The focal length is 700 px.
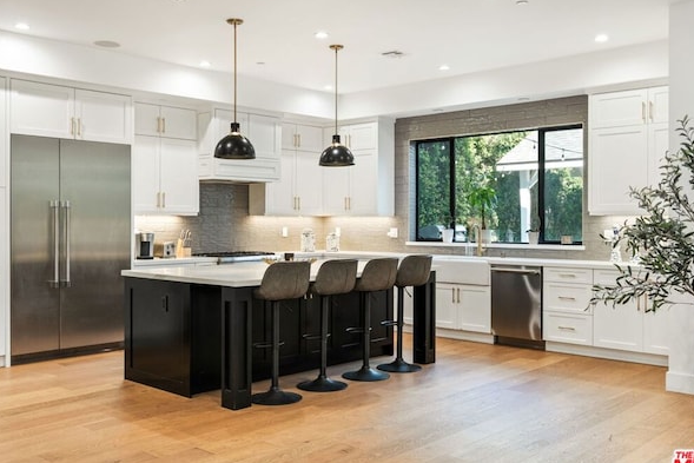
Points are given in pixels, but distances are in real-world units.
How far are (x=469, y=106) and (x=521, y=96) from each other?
0.73 m

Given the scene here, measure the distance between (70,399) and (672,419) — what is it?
4.00m

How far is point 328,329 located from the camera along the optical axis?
5.84 meters

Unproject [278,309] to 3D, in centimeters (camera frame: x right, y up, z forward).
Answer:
(-48, -54, 488)

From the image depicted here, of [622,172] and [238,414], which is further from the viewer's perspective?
[622,172]

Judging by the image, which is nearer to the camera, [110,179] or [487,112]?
[110,179]

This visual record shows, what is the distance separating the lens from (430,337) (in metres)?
6.15

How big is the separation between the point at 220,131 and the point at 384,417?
4.21m

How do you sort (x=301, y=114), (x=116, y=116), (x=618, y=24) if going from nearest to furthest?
(x=618, y=24) < (x=116, y=116) < (x=301, y=114)

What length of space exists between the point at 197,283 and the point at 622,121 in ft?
13.7

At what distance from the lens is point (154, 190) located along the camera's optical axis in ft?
23.8

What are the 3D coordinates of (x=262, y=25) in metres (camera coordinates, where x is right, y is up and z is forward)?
(-0.69, 1.67, 5.70)

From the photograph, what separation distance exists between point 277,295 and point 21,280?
107 inches

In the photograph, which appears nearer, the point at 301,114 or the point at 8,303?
the point at 8,303

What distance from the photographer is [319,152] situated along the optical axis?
8.95 metres

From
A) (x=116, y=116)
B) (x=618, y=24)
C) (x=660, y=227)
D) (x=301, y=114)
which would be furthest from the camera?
(x=301, y=114)

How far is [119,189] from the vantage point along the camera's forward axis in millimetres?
6685

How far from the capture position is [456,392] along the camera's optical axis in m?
5.08

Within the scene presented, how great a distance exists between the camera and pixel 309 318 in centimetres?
567

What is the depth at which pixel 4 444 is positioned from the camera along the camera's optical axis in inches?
153

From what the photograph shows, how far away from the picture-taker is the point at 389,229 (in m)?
8.80

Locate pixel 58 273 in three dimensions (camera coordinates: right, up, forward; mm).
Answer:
(-2571, -378, 6257)

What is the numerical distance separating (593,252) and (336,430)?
155 inches
